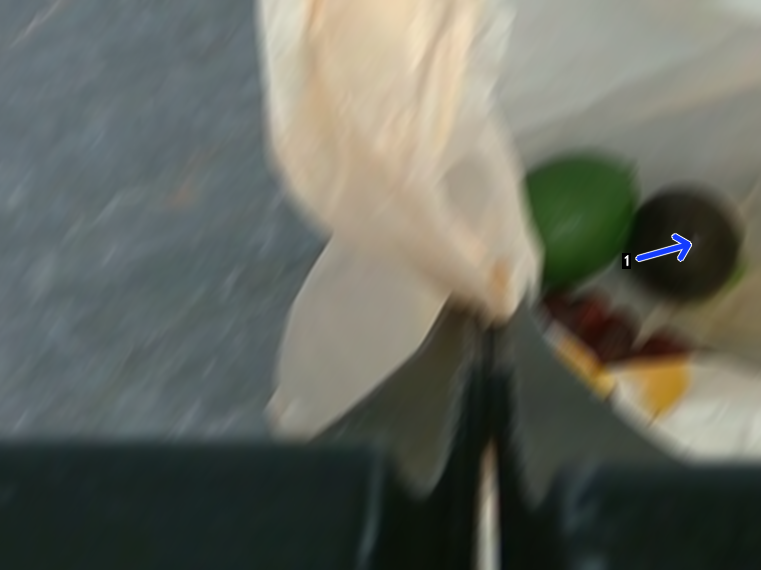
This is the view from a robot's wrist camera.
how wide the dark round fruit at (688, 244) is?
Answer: 62 mm
